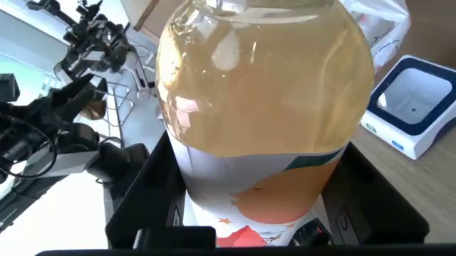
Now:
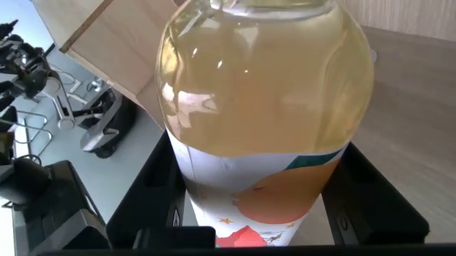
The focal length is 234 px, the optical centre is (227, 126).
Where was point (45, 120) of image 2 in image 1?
[127, 90]
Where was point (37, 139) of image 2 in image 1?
[122, 106]
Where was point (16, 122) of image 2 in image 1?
[107, 92]
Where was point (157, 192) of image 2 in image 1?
on the gripper
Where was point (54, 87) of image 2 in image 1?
[132, 61]
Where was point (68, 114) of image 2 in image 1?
[144, 86]
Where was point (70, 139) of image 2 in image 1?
[147, 107]
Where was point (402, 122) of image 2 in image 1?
out of view
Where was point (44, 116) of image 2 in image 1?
[127, 86]
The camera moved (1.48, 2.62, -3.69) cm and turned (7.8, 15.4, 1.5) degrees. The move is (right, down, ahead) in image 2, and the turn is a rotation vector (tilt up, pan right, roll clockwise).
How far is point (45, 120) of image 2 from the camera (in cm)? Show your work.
Match in image 1: (127, 90)
Lens distortion: small
Corrected for the turn = (127, 90) rotated by (-7.8, -15.4, -1.5) degrees = (42, 123)
Parallax in x = 42 - 45 = -3 px, too small to triangulate
Depth ≈ 281.2 cm
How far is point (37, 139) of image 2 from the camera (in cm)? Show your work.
Match in image 1: (122, 106)
Lens distortion: small
Corrected for the turn = (122, 106) rotated by (-7.8, -15.4, -1.5) degrees = (34, 142)
Parallax in x = 34 - 37 = -3 px, too small to triangulate
Depth ≈ 270.5 cm
